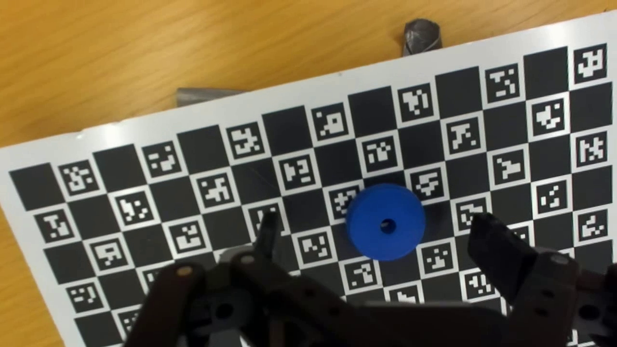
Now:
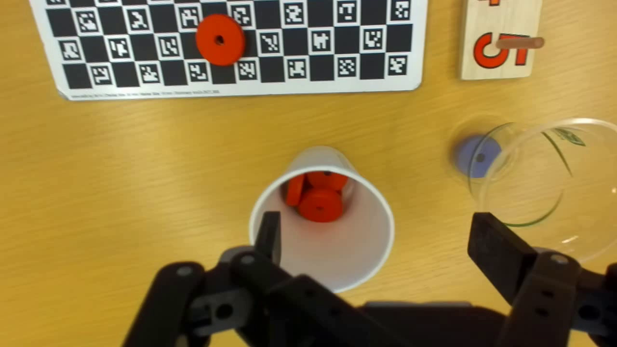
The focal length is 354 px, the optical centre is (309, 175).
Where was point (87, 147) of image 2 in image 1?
out of view
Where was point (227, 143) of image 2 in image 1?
out of view
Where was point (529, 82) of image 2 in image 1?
out of view
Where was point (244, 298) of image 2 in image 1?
on the gripper
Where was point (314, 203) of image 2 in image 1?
out of view
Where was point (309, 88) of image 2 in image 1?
out of view
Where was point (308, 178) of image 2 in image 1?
out of view
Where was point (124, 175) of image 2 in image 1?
out of view
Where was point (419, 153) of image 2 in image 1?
out of view
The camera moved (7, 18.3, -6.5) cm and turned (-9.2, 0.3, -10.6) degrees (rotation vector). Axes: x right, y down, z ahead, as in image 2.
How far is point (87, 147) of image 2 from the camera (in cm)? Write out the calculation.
Match in image 1: out of view, so can't triangulate
Depth by eye ≈ 31.7 cm
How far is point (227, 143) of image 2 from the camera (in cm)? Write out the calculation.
Match in image 1: out of view, so can't triangulate
Depth by eye ≈ 31.3 cm
